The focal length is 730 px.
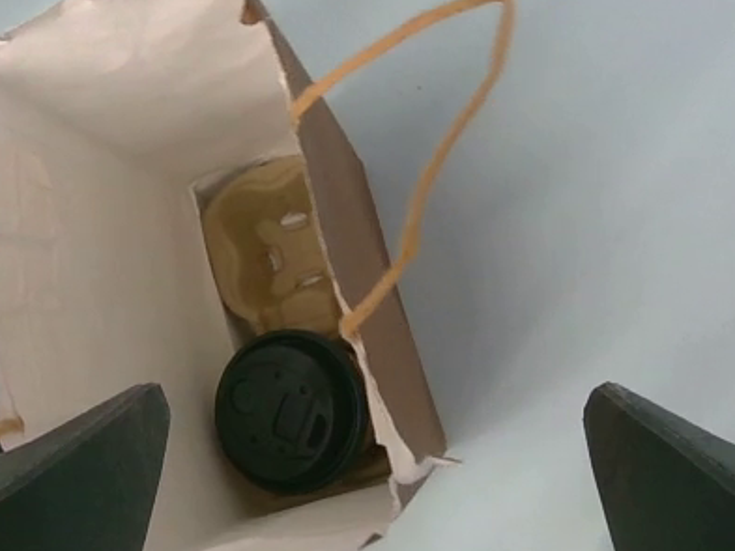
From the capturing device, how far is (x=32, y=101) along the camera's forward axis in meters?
0.314

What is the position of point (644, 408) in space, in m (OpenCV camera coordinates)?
(0.047, 0.022, 0.124)

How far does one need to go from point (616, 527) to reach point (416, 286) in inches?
14.82

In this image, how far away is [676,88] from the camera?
1.614 feet

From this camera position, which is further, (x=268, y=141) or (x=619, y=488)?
(x=268, y=141)

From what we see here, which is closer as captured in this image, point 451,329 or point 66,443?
point 66,443

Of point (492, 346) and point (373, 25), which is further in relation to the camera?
point (373, 25)

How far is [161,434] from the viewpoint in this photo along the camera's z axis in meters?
0.148

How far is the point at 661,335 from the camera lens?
0.473 m

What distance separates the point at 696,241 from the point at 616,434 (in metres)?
0.388

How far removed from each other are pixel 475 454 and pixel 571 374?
0.270 ft

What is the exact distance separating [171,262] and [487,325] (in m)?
0.209

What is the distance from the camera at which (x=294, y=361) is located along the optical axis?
0.384m

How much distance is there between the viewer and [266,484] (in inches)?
15.29

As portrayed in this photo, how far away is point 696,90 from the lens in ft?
1.607

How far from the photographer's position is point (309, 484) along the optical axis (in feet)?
1.244

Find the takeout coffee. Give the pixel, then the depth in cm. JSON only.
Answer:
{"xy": [292, 408], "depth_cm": 38.4}

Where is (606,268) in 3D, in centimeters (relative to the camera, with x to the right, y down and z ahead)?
(15.8, -0.6, 48.5)
